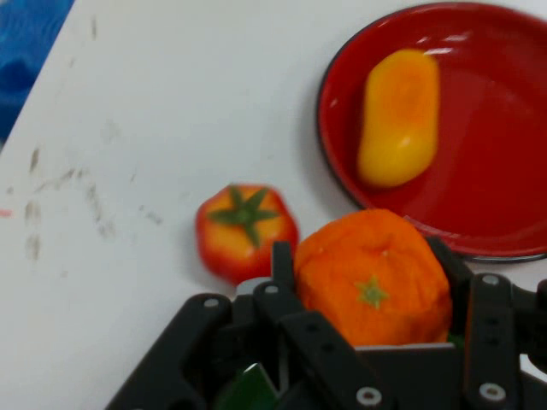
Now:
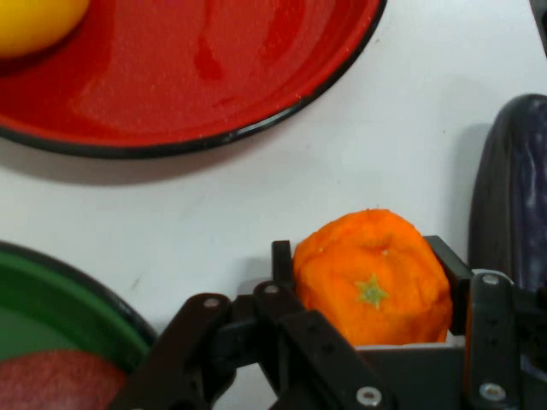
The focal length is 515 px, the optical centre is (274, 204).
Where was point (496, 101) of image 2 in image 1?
out of view
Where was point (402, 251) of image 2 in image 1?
moved
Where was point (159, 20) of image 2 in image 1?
[462, 166]
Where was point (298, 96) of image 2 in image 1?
out of view
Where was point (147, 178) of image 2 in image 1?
hidden
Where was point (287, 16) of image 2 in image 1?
out of view
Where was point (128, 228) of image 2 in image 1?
hidden
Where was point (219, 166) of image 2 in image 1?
[506, 271]
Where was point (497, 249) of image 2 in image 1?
out of view
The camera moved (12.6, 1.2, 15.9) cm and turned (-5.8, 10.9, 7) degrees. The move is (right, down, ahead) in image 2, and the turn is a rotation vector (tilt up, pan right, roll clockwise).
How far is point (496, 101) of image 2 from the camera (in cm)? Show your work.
In image 1: out of view, so can't triangulate
Estimated depth ≈ 28.9 cm
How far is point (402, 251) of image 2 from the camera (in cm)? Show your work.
In image 1: it moved, so can't triangulate
Estimated depth ≈ 16.8 cm
